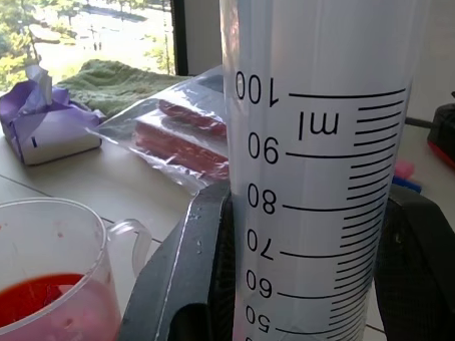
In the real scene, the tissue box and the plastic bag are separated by 16.9 centimetres, point to point.
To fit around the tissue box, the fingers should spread 12.3 centimetres.
